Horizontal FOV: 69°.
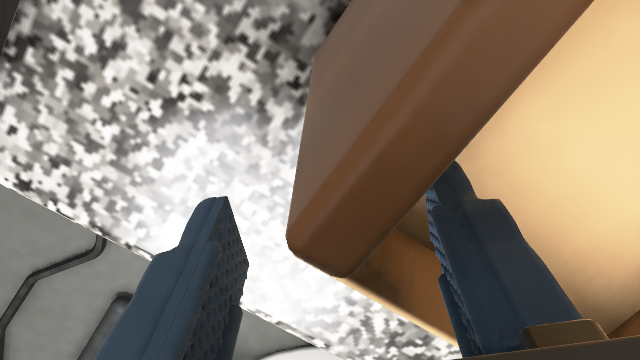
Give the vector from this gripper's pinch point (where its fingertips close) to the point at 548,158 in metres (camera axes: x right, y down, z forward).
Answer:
(0.082, -0.020, 0.021)

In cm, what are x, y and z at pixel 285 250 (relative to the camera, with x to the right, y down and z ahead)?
(-1.6, 3.3, 22.0)

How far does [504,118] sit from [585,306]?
0.325 ft

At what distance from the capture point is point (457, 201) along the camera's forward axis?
0.12 m

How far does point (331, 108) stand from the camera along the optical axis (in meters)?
0.09

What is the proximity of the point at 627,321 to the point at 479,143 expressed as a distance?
114 mm

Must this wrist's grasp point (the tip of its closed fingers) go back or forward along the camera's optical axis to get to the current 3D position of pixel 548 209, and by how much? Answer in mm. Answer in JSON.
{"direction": "forward", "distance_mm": 30}

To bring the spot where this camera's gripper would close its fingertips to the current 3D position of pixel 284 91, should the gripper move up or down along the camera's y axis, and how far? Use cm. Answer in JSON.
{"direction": "up", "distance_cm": 4.7}

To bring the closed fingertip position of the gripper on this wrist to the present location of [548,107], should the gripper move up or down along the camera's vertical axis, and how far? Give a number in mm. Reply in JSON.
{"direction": "up", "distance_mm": 37}

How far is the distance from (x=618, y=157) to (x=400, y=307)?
10.3cm

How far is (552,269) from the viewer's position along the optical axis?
0.20 m

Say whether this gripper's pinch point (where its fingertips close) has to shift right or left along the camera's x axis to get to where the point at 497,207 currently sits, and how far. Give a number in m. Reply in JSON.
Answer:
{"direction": "right", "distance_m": 0.039}

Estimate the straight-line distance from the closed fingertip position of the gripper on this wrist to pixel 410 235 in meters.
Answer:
0.05

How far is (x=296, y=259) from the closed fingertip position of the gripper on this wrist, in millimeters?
75

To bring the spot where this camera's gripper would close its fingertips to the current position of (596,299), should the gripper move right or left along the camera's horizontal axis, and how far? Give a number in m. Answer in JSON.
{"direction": "right", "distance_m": 0.116}

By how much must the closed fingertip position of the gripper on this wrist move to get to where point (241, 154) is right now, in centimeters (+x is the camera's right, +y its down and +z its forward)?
(-3.7, -2.3, 4.6)

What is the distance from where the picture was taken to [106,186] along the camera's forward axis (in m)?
0.21

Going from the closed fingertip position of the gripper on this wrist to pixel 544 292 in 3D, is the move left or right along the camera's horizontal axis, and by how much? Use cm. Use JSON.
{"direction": "right", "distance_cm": 3.7}

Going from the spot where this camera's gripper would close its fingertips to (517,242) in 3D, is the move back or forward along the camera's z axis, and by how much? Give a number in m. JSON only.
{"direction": "back", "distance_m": 0.055}

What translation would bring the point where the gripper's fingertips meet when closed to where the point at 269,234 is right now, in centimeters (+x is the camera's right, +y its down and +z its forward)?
(-2.7, 1.4, 6.3)
